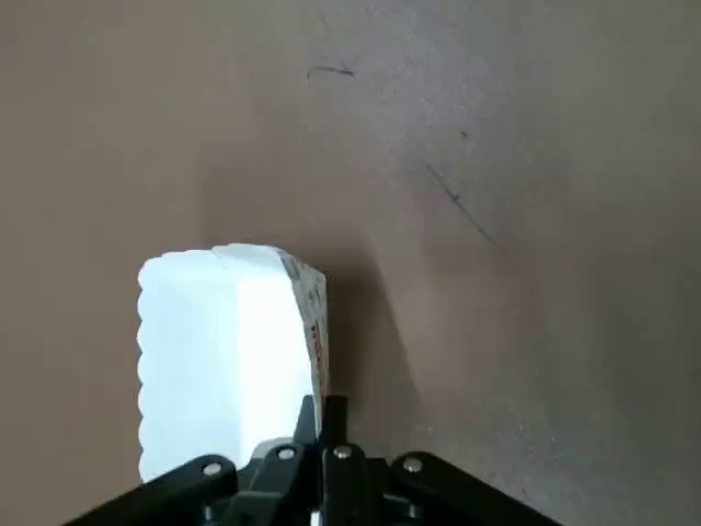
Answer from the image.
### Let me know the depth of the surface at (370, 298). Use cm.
18.5

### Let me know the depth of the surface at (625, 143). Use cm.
14.2

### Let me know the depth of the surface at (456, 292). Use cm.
17.1

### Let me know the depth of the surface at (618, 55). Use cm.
13.8

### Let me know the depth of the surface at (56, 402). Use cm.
27.6

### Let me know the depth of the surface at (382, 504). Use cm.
8.6

